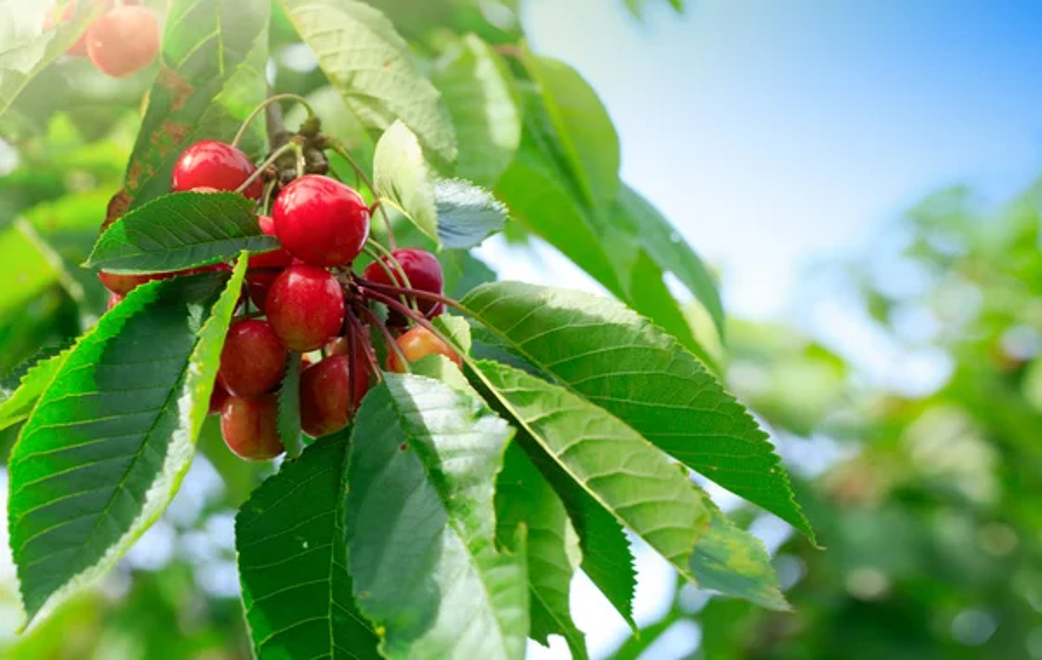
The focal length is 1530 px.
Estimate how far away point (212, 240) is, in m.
0.333
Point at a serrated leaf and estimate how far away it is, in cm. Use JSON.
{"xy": [113, 433], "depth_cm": 31.1}
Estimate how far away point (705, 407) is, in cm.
33.3
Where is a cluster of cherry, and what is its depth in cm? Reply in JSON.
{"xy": [308, 304], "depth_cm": 33.2}
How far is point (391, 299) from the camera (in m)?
0.358
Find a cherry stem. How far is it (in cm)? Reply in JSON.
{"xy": [367, 184], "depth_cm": 38.4}
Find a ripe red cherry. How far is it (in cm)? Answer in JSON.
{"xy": [322, 221], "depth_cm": 33.4}
